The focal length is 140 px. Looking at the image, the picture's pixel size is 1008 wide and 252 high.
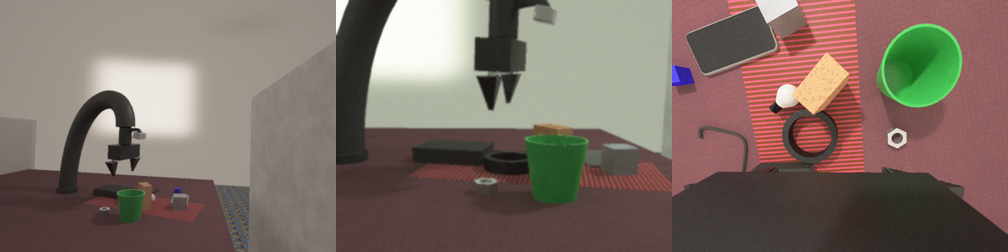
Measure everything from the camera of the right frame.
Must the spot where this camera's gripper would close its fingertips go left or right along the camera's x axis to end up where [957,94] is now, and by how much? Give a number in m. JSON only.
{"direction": "right", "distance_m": 0.217}

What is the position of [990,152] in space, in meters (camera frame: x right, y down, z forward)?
(0.284, 0.050, 0.263)

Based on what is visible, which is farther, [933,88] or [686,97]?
[686,97]

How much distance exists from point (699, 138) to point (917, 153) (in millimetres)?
427

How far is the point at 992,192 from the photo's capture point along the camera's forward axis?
27.8 cm

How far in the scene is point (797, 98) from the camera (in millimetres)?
167

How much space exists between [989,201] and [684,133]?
624 millimetres

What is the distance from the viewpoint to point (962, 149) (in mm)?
264

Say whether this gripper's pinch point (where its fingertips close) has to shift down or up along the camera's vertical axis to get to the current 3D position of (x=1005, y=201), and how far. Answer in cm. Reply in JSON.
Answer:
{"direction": "down", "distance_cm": 10.6}

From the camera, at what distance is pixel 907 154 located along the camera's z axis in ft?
0.882

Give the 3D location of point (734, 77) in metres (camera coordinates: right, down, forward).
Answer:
(-0.190, -0.087, 0.252)

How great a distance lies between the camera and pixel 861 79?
0.805 ft

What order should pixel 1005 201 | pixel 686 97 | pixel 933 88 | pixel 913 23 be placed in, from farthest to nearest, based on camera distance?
1. pixel 1005 201
2. pixel 686 97
3. pixel 913 23
4. pixel 933 88

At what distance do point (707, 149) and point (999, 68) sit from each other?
0.557m

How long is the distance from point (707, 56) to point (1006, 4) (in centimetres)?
49.3

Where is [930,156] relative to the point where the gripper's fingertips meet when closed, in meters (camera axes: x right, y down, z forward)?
(0.184, 0.012, 0.120)

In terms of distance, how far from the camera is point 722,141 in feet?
0.903

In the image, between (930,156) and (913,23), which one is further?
(930,156)

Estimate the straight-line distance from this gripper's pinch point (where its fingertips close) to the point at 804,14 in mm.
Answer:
249

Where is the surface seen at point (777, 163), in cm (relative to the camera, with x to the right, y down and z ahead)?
(-12.3, 7.4, 27.5)

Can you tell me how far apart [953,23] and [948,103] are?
0.416ft

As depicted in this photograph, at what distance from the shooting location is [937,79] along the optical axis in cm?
18.7

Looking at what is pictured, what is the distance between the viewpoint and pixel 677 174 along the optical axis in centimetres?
29.2

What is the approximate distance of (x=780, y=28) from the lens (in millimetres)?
211

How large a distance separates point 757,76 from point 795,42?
0.091 metres

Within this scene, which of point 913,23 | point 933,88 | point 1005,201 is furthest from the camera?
point 1005,201
